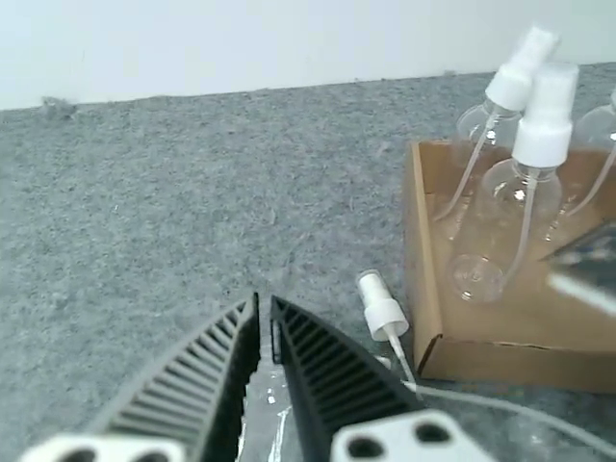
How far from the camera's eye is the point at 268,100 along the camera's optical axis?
1.657 ft

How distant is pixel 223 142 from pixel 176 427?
408 mm

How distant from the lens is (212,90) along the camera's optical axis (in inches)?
21.48

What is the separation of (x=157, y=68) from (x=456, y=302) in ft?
1.411

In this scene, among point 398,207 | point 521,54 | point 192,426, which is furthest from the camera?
point 398,207

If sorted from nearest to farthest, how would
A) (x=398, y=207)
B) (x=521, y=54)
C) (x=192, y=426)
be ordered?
(x=192, y=426), (x=521, y=54), (x=398, y=207)

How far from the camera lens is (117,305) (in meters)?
0.350

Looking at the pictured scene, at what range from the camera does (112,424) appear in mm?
80

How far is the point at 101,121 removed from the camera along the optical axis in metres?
0.493

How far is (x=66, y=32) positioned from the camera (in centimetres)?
49.1

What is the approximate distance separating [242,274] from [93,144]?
0.241 m

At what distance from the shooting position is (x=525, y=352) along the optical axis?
25.3 cm

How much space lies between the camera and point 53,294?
357mm

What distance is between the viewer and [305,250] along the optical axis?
0.373 meters

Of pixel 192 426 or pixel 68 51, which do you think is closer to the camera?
pixel 192 426

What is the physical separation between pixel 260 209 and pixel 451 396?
223mm

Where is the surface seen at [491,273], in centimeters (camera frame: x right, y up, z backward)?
(14.1, -3.1, -33.5)

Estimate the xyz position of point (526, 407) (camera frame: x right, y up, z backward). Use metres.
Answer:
(0.136, -0.108, -0.271)

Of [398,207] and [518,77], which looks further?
[398,207]

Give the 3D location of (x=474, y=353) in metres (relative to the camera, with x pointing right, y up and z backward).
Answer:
(0.099, -0.071, -0.260)

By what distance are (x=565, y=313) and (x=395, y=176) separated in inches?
7.28

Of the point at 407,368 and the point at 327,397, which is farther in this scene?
the point at 407,368

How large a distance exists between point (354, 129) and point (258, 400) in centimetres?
30.1
